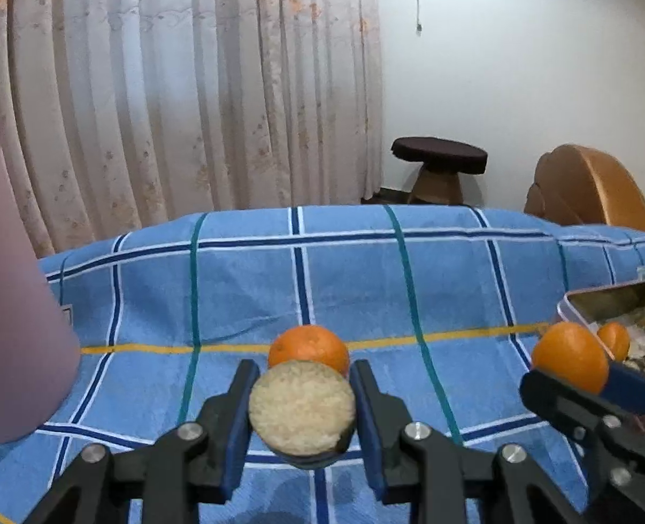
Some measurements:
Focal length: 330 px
- Can you measure the spot at pixel 278,375 to the halved fruit at pixel 302,415, in millimeters?
- 16 mm
- Looking from the camera, how much further away is the spot at pixel 520,143 than the halved fruit at pixel 302,415?
1: 1898 mm
2: 2860 mm
- 1
- Is the spot at pixel 68,420 nearer than 80 mm to the camera or not?
1: Yes
2: No
- 2
- If I drew a straight line from the spot at pixel 537,109 to the spot at pixel 225,152, how long would it be?
1: 1156 mm
2: 2134 mm
- 2
- What distance separates the spot at pixel 278,375 from the camera?
1: 218 mm
2: 100 mm
3: 148 mm
4: 322 mm
- 2
- Estimate how far from the lens the spot at pixel 101,59 is.
1: 580 mm
2: 1187 mm
3: 284 mm
4: 2428 mm
- 1
- What's the depth of the spot at pixel 225,152 in this frame?
1: 527 mm
2: 1145 mm
- 2
- In terms of distance from the camera, does the spot at pixel 537,109 exceed the spot at pixel 516,360?
1: Yes
2: No
- 1
